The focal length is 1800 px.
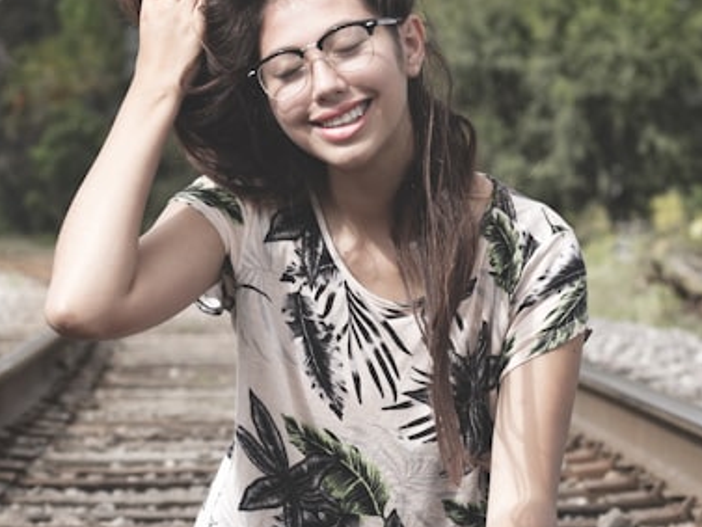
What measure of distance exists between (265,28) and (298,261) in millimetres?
358

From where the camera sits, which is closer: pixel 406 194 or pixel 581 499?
pixel 406 194

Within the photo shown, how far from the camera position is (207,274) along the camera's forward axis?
2.71 metres

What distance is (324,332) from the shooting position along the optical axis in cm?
270

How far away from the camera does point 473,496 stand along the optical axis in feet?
8.93

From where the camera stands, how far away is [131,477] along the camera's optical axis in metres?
5.66

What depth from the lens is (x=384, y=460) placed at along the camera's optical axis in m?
2.69

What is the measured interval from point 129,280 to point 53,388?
243 inches

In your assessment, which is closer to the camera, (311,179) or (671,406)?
(311,179)

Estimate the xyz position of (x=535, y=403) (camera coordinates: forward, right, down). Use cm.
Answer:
(257, 26, 20)

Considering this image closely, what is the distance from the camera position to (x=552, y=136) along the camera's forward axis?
3147 cm

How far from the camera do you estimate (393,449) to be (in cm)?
269

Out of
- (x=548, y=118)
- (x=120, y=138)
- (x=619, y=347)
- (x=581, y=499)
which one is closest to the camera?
(x=120, y=138)

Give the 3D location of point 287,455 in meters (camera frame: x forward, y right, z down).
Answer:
(2.71, -0.10, 0.29)

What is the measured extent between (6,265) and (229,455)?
25.9m

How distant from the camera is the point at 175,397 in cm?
840

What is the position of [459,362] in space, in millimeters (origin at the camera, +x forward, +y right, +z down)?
(2678, 160, 147)

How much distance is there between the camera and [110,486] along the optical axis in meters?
5.57

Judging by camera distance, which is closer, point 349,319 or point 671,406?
point 349,319

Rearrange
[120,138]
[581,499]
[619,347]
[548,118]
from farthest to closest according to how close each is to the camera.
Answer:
[548,118] → [619,347] → [581,499] → [120,138]

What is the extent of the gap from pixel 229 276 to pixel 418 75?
1.40 feet

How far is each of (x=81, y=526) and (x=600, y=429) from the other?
2590 millimetres

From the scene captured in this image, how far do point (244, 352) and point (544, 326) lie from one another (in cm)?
47
